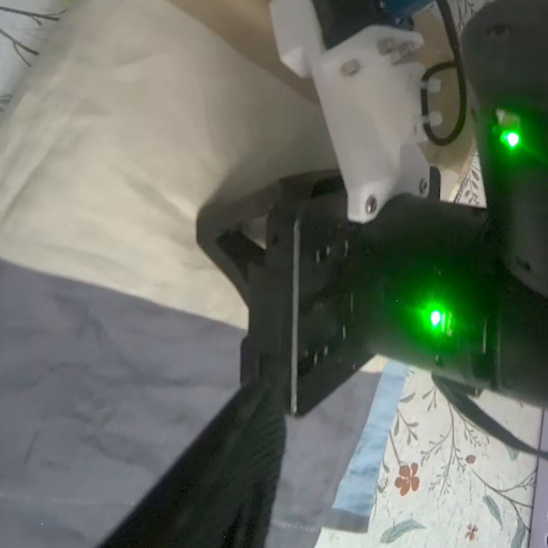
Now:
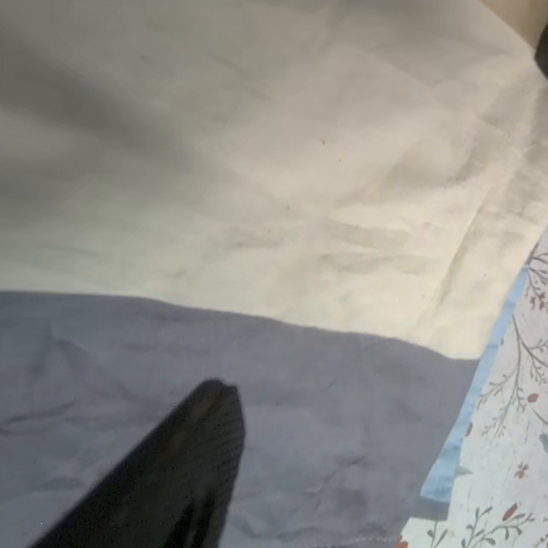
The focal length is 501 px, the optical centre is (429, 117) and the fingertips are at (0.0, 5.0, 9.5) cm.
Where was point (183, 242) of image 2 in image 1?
[167, 262]
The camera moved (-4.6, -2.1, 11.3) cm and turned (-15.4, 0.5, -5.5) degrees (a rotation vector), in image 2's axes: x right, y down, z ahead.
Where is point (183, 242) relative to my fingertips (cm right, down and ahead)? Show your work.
In image 1: (167, 262)
Lens distortion: small, but non-square pixels can throw off triangulation
Depth by eye ~ 14.8 cm
Right of the camera ~ -7.3 cm
Down from the camera ~ 3.4 cm
Offset = (right, down, depth) - fingertips = (-7.3, 3.4, 14.8) - (0.0, 5.0, 9.5) = (-7.3, -1.6, 5.3) cm
Would closing now pinch that exact spot? no
